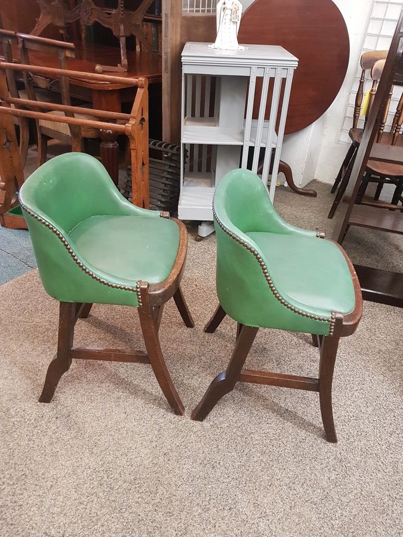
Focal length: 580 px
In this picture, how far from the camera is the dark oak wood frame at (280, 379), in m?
1.65

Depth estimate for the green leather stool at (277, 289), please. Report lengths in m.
1.47

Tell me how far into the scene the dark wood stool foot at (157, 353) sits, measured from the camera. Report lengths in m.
1.64

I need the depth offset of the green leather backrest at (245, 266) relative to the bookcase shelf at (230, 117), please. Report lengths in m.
-1.10

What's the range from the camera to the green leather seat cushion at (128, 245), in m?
1.66

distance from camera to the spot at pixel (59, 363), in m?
1.69

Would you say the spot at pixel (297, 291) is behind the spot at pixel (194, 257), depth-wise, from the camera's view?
no

